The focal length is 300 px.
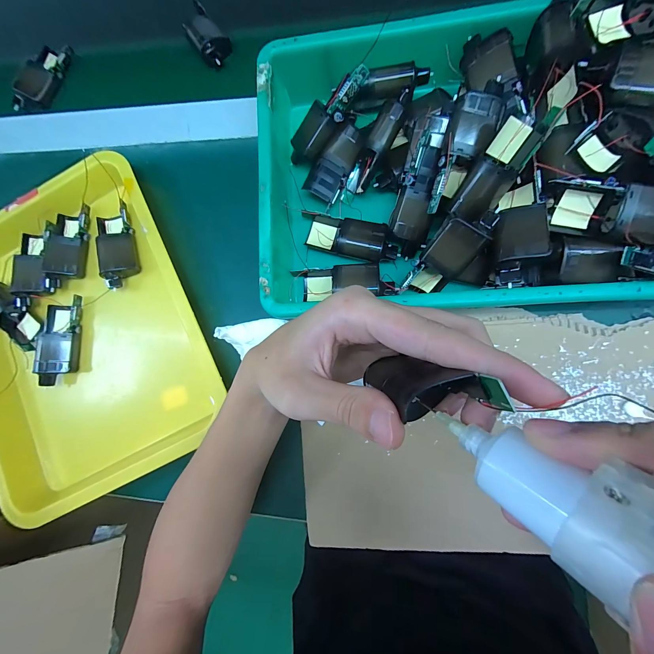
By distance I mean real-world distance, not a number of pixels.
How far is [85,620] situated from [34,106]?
59.9 cm

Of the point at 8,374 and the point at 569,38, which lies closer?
the point at 569,38

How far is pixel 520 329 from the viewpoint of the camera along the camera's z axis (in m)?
0.270

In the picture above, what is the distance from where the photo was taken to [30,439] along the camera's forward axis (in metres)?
0.333

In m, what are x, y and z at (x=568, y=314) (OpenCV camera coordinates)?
(0.217, -0.012, 0.268)

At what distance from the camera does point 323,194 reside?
0.954 feet

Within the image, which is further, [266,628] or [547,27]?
[266,628]

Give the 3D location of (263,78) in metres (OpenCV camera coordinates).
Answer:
(-0.056, -0.218, 0.261)

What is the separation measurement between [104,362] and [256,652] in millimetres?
442

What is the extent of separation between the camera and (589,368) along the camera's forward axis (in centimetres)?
25.9

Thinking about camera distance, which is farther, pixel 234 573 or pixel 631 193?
pixel 234 573

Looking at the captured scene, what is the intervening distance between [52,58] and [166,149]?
21.9cm

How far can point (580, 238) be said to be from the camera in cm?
22.6

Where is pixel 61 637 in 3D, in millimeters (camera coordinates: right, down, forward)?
(-252, 294, 282)

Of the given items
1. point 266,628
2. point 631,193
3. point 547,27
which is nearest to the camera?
point 631,193

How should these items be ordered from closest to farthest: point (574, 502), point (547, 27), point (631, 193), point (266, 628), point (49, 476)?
point (574, 502)
point (631, 193)
point (547, 27)
point (49, 476)
point (266, 628)

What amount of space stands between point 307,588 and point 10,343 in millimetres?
448

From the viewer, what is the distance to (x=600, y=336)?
0.856 feet

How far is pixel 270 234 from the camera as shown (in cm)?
25.1

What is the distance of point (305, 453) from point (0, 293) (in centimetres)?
38.8

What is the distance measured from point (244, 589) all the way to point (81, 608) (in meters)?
0.218

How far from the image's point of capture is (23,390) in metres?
0.343

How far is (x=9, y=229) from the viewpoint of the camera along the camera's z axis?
342mm
